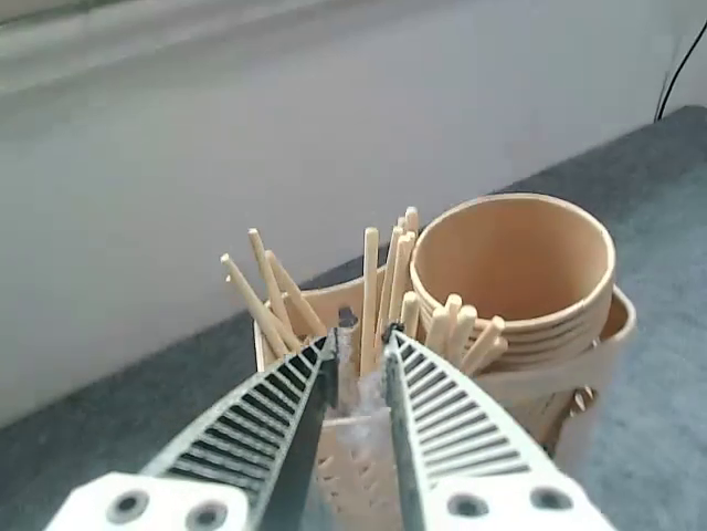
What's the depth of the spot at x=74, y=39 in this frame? 28.0 cm
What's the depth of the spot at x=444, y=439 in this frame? 9.0 cm
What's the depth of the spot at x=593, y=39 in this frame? 48.9 cm
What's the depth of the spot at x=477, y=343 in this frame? 17.1 cm
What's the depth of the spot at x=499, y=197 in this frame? 22.2 cm
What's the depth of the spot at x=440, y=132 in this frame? 46.7 cm
